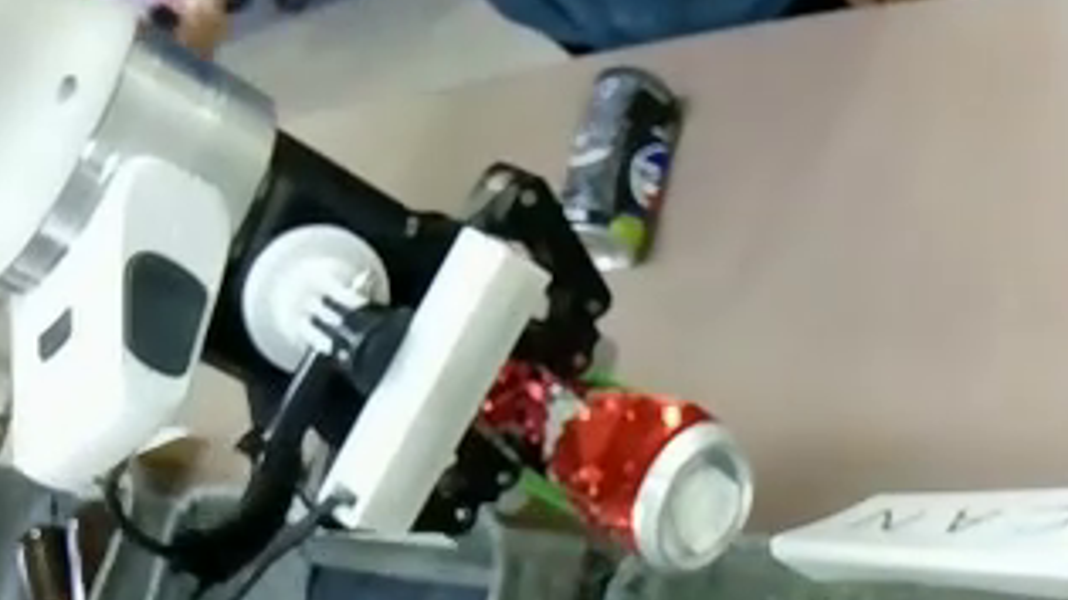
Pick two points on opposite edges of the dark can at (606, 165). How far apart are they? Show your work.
Real size ≈ 5.6 cm
Endpoints: (572, 157), (664, 179)
Apparent size = √((664 - 572)² + (179 - 157)²) = 95 px
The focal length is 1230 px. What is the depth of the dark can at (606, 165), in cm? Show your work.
Depth = focal length × real size / apparent size = 1230 × 5.6 / 95 = 72.5 cm
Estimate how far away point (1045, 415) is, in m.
0.508
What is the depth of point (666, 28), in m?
0.799
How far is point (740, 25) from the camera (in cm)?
78.8
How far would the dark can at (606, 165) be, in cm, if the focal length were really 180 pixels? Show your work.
Depth = focal length × real size / apparent size = 180 × 5.6 / 95 = 10.6 cm
